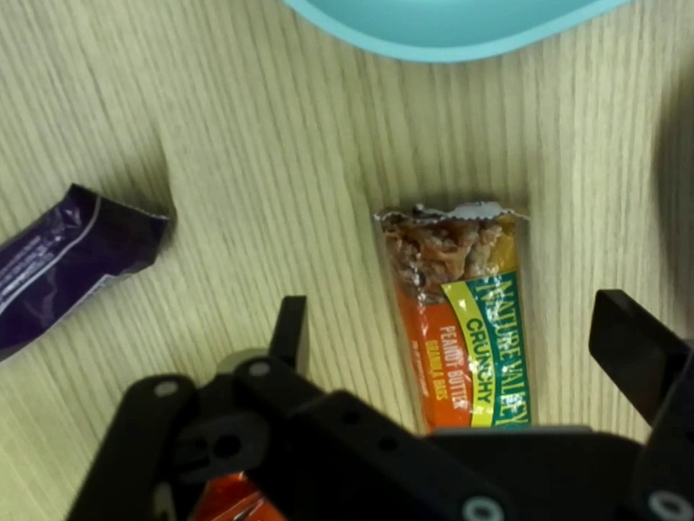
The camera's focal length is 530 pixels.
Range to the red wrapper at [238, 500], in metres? 0.195 metres
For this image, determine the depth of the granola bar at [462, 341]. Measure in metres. 0.191 metres
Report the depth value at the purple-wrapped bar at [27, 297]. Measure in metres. 0.168 metres
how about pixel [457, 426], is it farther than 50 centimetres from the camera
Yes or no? no
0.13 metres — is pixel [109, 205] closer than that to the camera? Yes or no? no
